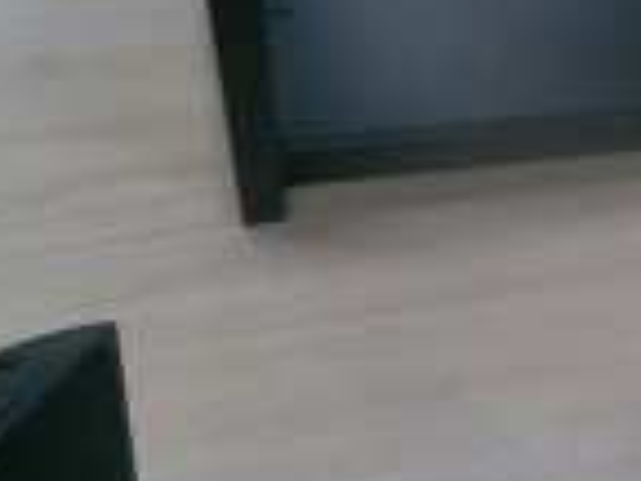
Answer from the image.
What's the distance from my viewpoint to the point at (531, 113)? Approx. 9.4 inches.
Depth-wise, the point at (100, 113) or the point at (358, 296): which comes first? The point at (358, 296).
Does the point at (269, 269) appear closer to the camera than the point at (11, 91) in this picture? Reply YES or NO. YES.
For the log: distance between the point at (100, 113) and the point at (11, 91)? Approx. 1.0 inches.
